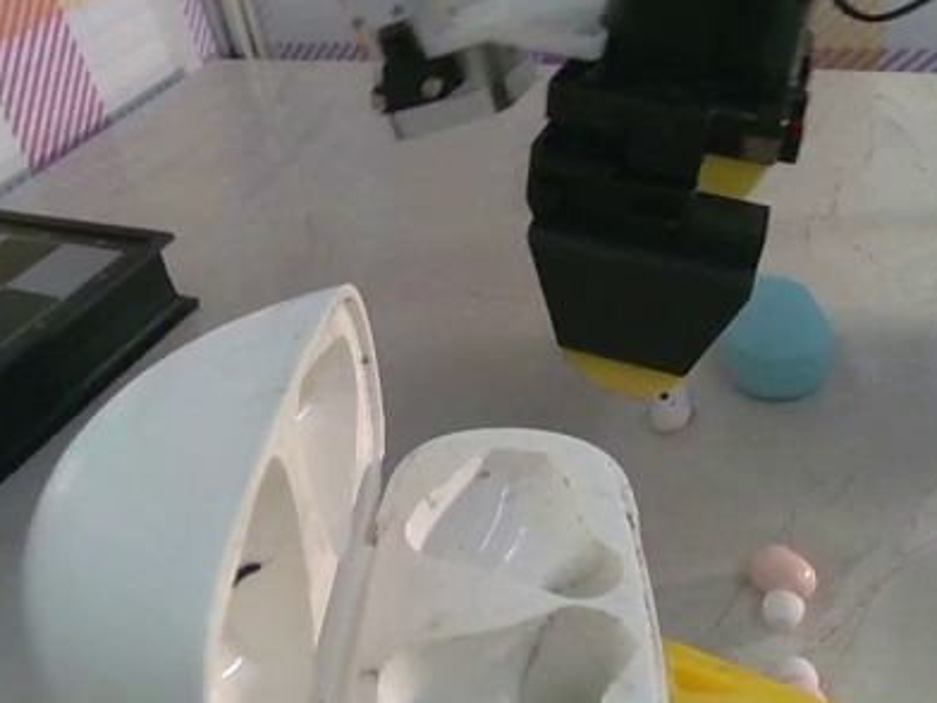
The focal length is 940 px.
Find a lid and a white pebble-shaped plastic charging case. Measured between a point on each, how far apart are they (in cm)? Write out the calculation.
Lid: pixel (192, 567), depth ≈ 4.9 cm
White pebble-shaped plastic charging case: pixel (266, 637), depth ≈ 6.1 cm
Gap across the image ≈ 0.7 cm
Depth gap = 6.1 - 4.9 = 1.2 cm
Straight-line distance = sqrt(gap across the image^2 + depth gap^2) = sqrt(0.7^2 + 1.2^2) = 1.4 cm
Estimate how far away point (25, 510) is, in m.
0.378
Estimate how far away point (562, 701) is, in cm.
6.2
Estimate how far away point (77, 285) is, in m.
0.438
